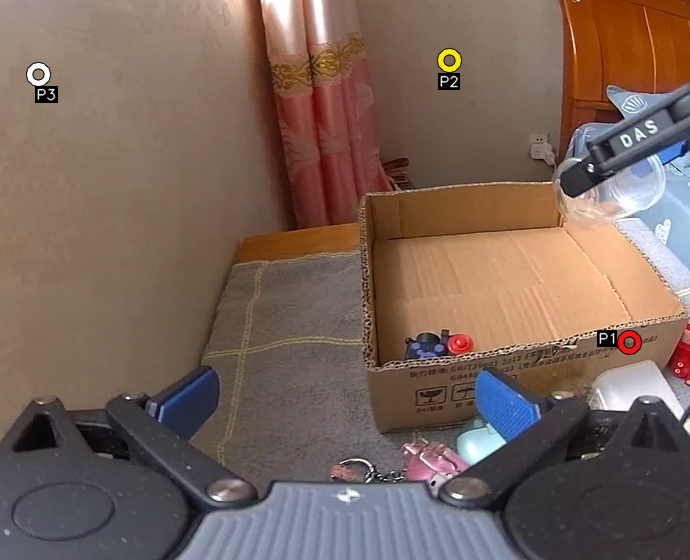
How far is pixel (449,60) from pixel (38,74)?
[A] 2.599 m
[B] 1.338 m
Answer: B
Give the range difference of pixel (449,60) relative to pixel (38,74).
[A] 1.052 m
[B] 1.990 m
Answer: A
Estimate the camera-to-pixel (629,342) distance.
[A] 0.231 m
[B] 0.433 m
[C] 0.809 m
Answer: A
